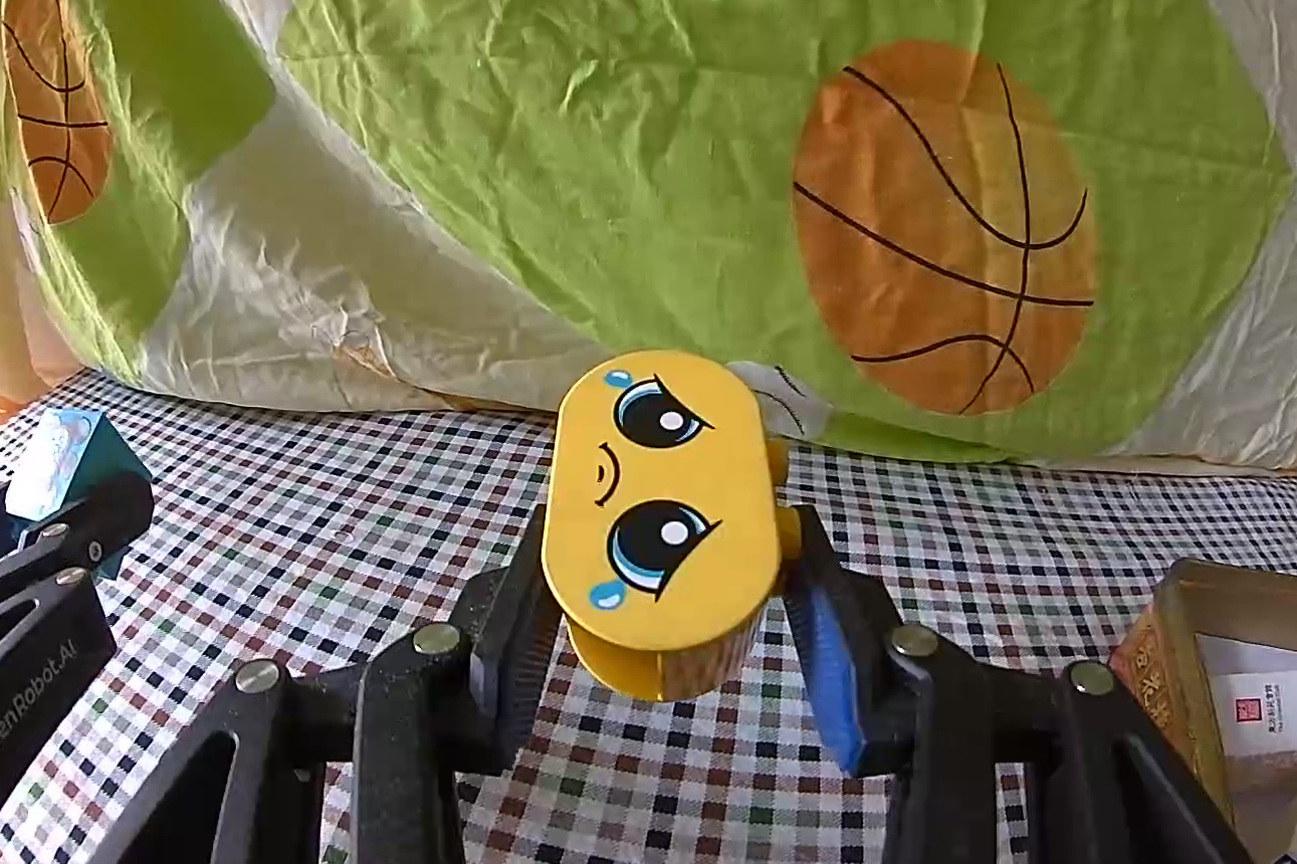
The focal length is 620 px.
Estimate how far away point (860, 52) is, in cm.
20.7
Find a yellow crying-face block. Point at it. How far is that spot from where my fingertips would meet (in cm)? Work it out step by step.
Where the fingertips would meet: pixel (675, 531), depth ≈ 12.9 cm
Yellow crying-face block: pixel (660, 551), depth ≈ 9.4 cm
Ahead = object depth - fingertip depth = 9.4 - 12.9 = -3.5 cm
Right of the fingertips ≈ -0.3 cm
Down from the fingertips ≈ -0.7 cm
Straight-line distance = √(ahead² + right² + down²) = √((-3.5)² + (-0.3)² + (-0.7)²) = 3.6 cm
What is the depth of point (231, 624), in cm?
17.6
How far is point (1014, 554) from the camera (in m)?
0.25
